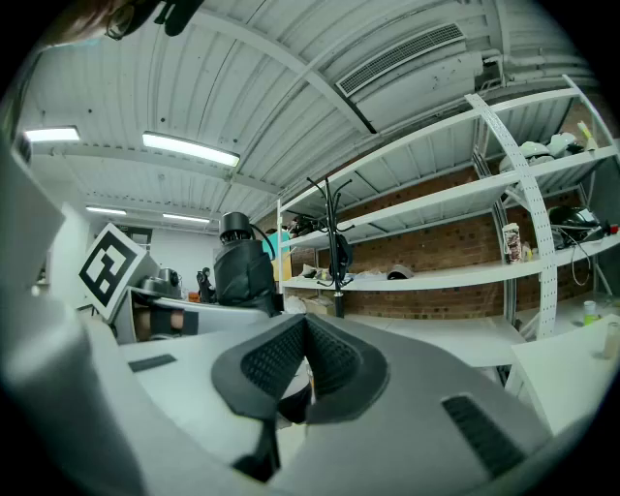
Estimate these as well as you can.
- viewer distance to the umbrella at (343,259): 0.90 metres
- real distance the umbrella at (343,259) to the coat rack at (333,241): 0.13 metres
- pixel (244,193) to pixel (414,321) depth separation: 1.91 metres
- farther one between the coat rack at (333,241) and pixel (296,199): Pixel (296,199)
- depth of pixel (364,266): 1.53 metres
- pixel (204,170) depth: 1.89 metres
- pixel (296,199)–pixel (364,266) distance: 1.02 metres
- pixel (303,210) depth: 1.75 metres
